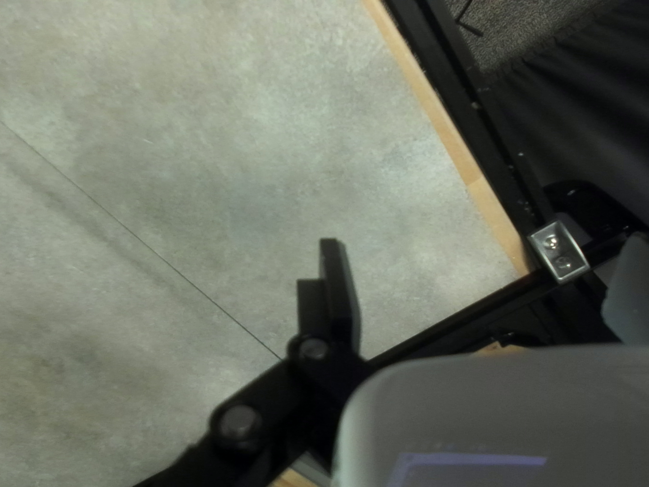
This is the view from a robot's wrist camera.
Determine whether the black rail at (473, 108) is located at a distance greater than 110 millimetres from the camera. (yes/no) yes
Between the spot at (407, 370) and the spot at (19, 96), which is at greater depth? the spot at (19, 96)
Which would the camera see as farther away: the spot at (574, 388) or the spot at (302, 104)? the spot at (302, 104)
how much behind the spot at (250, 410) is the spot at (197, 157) approx. 148 millimetres
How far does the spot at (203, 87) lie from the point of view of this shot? approx. 225 millimetres
